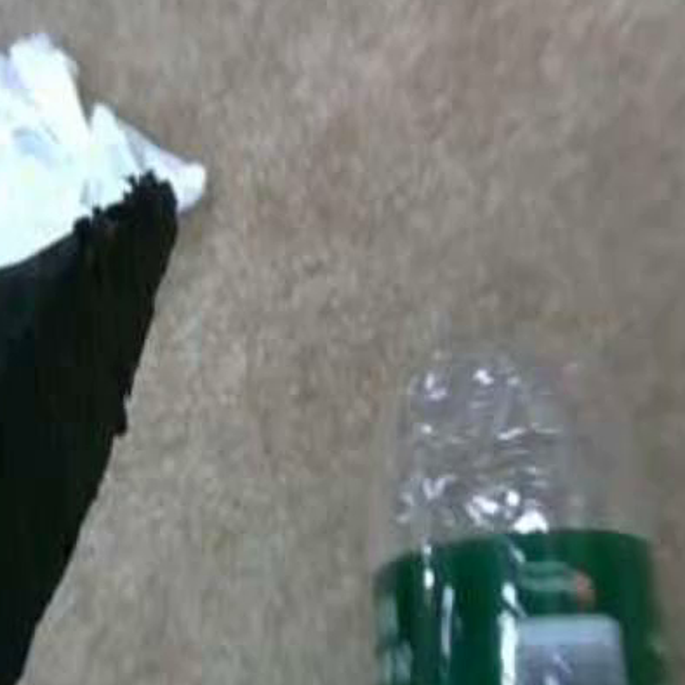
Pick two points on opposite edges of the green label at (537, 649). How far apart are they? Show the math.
Actual size ~ 5.1 cm
Opposite edges: (377, 655), (659, 645)
Apparent size = sqrt((659 - 377)**2 + (655 - 645)**2) = 282 px
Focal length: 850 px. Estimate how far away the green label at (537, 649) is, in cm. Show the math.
Distance = focal length * actual size / apparent size = 850 * 5.1 / 282 = 15.4 cm
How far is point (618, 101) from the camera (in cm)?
24.0
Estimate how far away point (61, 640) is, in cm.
22.2
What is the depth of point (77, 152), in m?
0.274
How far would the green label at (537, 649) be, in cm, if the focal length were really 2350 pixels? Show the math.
Distance = focal length * actual size / apparent size = 2350 * 5.1 / 282 = 42.5 cm
